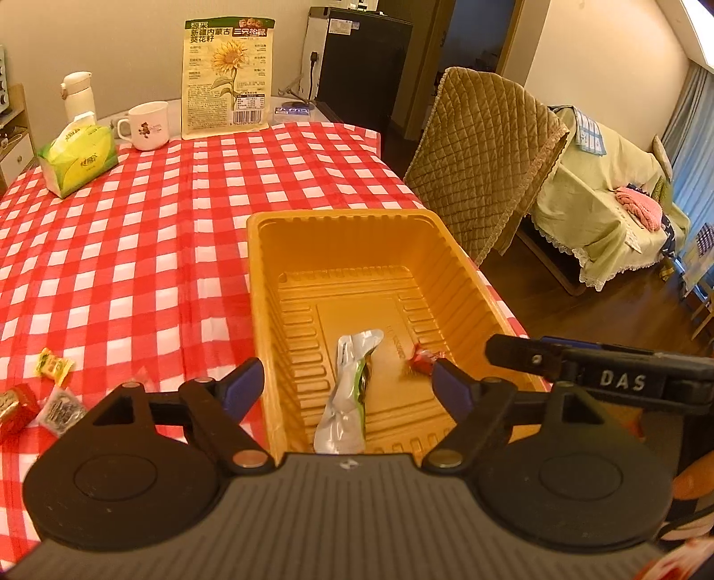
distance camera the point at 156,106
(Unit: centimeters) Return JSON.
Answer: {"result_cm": 51.8}
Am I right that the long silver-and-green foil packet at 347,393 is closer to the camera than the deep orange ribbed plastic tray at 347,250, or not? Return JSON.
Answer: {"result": true}
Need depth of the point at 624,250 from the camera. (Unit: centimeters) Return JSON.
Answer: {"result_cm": 137.3}
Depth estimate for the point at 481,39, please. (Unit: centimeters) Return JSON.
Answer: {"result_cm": 286.6}
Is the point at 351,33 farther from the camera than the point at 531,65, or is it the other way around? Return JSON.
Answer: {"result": "point at 531,65"}
